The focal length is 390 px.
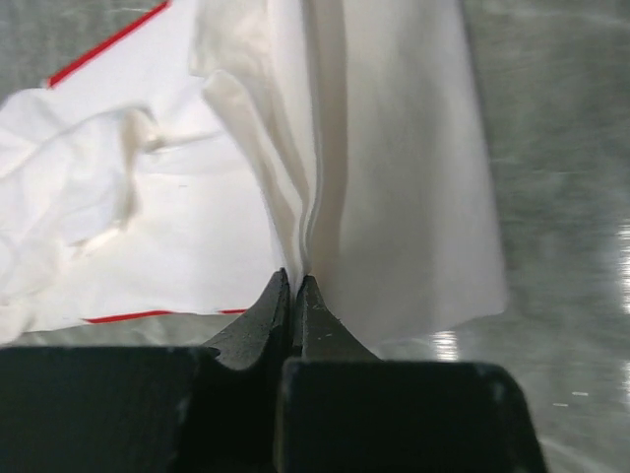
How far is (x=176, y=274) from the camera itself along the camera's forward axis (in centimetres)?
28.5

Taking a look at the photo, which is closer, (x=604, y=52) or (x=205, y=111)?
(x=604, y=52)

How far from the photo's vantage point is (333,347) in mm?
81

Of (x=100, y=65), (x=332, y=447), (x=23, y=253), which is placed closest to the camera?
(x=332, y=447)

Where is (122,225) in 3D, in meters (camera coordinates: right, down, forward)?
(-0.147, -0.011, 0.295)

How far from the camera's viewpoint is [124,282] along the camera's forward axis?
31.6cm

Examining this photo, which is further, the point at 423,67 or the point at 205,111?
the point at 205,111

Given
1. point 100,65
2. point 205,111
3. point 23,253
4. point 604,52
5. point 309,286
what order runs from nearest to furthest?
point 309,286 < point 604,52 < point 205,111 < point 100,65 < point 23,253

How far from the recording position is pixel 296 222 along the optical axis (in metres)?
0.155

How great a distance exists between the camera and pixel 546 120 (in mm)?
182

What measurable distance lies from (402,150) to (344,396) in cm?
18.3

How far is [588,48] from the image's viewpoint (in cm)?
17.3

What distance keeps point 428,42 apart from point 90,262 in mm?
305

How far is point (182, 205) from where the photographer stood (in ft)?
0.902

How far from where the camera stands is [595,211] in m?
0.177

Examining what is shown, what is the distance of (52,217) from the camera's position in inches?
12.42

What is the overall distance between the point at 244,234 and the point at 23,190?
9.48 inches

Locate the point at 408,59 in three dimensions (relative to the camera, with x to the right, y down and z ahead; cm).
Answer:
(4.8, -9.1, 19.4)

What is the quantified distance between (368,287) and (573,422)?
0.389ft

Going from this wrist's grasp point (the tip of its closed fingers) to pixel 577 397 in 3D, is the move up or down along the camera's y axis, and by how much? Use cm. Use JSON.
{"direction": "down", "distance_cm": 5.9}

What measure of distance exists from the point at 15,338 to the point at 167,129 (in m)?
0.303

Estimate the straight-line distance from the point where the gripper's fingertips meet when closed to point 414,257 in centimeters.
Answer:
8.0

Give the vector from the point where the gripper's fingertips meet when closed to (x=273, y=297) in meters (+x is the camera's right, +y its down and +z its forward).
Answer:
(-0.006, 0.000, -0.032)

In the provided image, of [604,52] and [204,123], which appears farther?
[204,123]

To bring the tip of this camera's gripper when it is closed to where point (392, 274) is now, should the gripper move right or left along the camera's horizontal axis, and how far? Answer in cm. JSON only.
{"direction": "right", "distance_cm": 4.7}

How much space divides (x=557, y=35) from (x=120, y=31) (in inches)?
11.89

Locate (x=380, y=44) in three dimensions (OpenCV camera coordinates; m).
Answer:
(0.034, -0.099, 0.196)
